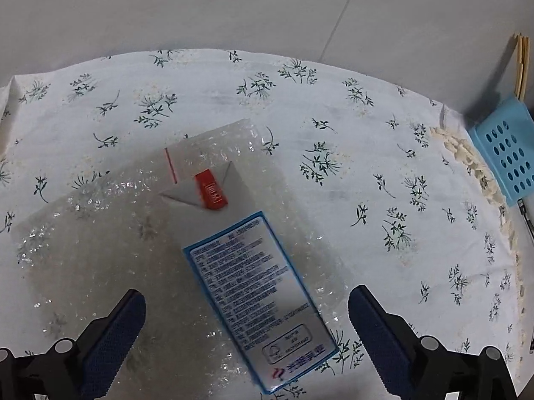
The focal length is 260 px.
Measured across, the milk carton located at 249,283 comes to 4.0 cm.
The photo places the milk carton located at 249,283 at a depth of 11.1 cm.
